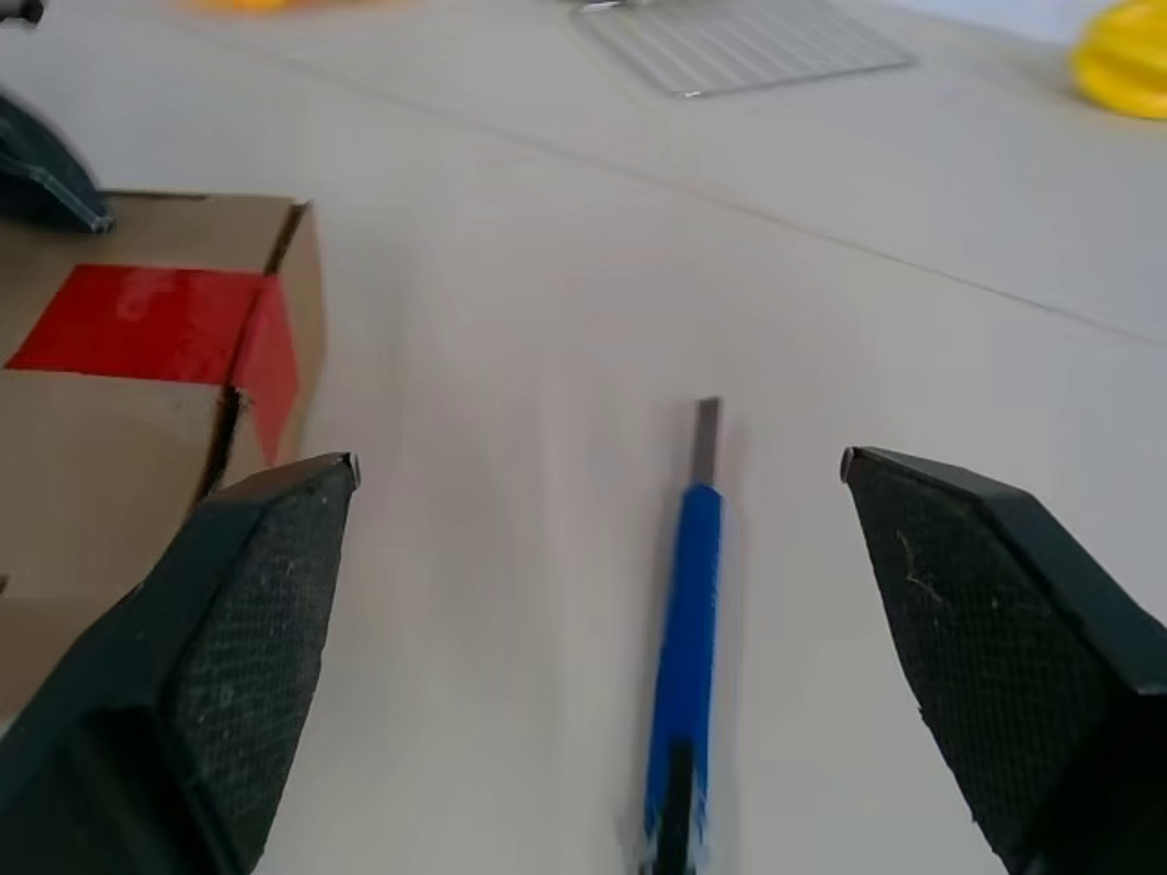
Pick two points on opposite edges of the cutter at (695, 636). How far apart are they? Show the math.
Real size ~ 1.5 cm
Opposite edges: (662, 635), (716, 638)
Size in the image = sqrt((716 - 662)**2 + (638 - 635)**2) = 54 px
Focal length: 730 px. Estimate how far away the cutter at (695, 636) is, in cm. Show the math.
Depth = focal length * real size / size in the image = 730 * 1.5 / 54 = 20.3 cm
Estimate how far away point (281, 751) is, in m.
0.07
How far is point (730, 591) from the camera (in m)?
0.22
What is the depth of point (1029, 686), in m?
0.07
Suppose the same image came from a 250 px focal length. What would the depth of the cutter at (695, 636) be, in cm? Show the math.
Depth = focal length * real size / size in the image = 250 * 1.5 / 54 = 6.9 cm
